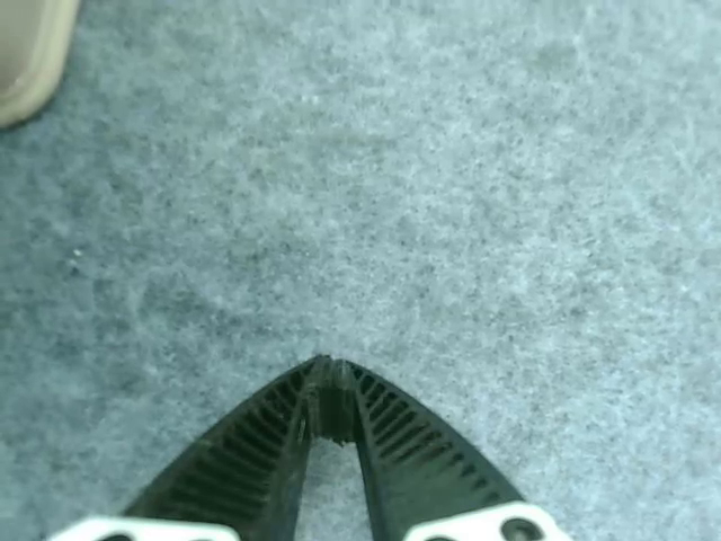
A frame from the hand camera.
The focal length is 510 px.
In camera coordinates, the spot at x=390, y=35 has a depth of 14 centimeters.
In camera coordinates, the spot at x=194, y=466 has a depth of 9 centimeters.
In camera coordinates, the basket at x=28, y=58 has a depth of 12 centimeters.
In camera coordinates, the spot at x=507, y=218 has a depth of 14 centimeters.
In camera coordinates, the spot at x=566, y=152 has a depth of 14 centimeters.
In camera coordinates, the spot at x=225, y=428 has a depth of 10 centimeters.
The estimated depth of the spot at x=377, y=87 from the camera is 14 centimeters.
